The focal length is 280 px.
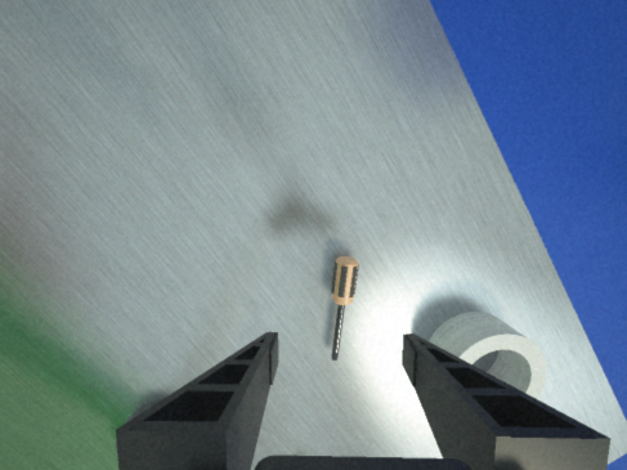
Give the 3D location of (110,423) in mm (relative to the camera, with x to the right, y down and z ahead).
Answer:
(-226, 209, 318)

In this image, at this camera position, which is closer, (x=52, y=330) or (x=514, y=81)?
(x=52, y=330)

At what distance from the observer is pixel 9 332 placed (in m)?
0.288

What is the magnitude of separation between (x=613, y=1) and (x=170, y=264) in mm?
1514

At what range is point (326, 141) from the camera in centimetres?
27.3

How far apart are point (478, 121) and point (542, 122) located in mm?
992

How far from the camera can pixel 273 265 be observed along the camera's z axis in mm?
295

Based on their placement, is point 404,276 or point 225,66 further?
point 404,276

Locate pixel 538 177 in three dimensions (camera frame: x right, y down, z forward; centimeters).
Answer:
(82.2, -21.0, 102.6)

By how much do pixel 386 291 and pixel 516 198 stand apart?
6.69 inches

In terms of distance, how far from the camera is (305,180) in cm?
27.9

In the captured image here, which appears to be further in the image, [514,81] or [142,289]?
[514,81]

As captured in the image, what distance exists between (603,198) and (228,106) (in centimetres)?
142.6

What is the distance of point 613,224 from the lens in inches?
42.95

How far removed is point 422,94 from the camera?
271 mm

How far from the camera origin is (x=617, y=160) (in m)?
1.037

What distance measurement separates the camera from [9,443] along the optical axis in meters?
0.313
